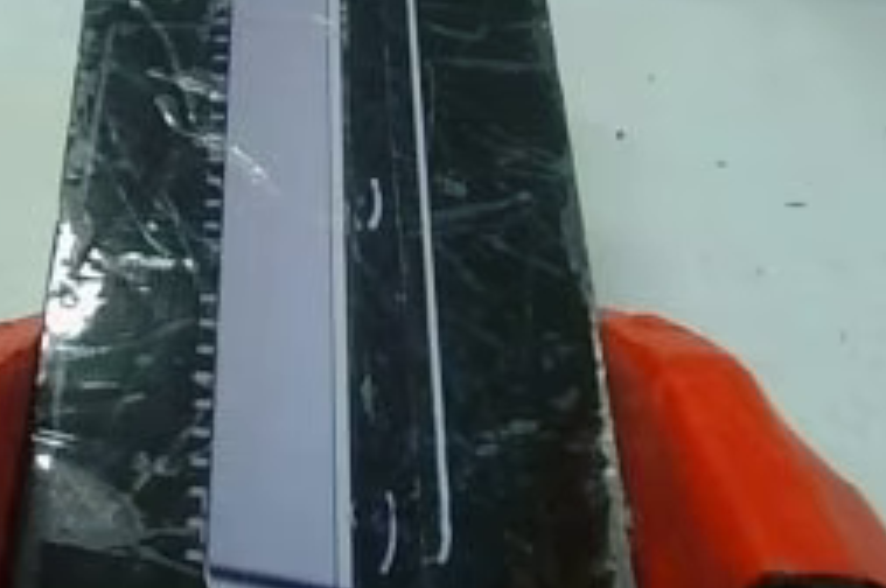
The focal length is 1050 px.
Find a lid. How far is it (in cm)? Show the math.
Location: (323, 225)
Edge pixels: (49, 288), (594, 327)
Span in the image = sqrt((594 - 49)^2 + (327 - 288)^2) = 546 px
Physical span ≈ 5.9 cm
Distance from the camera = focal length * physical span / span in the image = 1050 * 5.9 / 546 = 11.3 cm
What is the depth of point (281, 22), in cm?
13.4
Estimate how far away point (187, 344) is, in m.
0.110
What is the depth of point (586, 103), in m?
0.193
